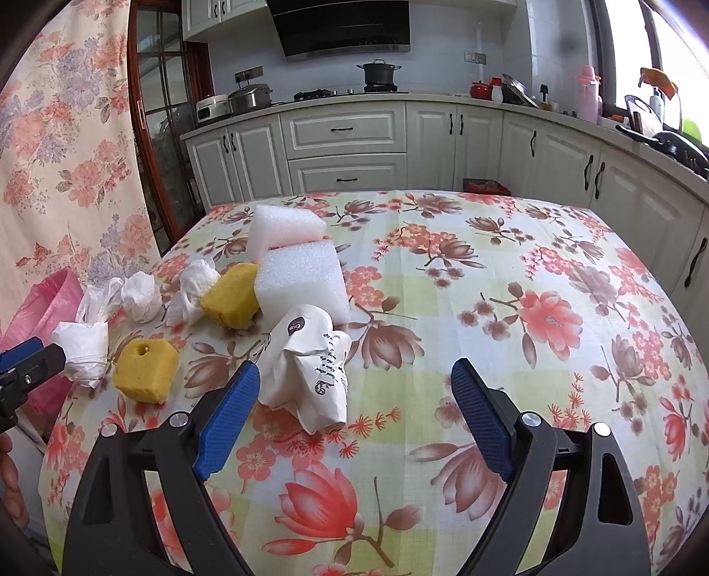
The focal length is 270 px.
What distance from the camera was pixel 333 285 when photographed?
0.206 meters

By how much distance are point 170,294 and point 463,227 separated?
1.302 ft

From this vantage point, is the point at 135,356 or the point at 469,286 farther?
the point at 469,286

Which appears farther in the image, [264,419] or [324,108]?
[324,108]

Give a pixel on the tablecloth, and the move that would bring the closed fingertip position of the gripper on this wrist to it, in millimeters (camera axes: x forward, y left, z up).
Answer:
(532, 310), offset (93, -167, 19)

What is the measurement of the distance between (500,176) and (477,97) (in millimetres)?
525

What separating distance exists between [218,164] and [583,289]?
6.576 feet

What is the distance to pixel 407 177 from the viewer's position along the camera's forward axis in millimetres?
1538

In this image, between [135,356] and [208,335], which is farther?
[208,335]

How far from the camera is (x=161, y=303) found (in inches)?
10.53

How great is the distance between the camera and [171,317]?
239 mm

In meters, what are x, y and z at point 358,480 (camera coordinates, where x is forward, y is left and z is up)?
(0.136, -0.001, -0.112)

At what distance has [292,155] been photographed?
4.963 feet

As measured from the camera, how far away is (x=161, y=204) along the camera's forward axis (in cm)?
150.4

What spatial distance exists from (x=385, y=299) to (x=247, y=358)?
0.436ft

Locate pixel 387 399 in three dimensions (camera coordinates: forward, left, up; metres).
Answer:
(0.176, -0.022, -0.073)

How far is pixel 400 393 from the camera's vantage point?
179 millimetres

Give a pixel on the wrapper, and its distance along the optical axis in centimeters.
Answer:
(310,368), 15.1 centimeters

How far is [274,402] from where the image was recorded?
0.153 metres
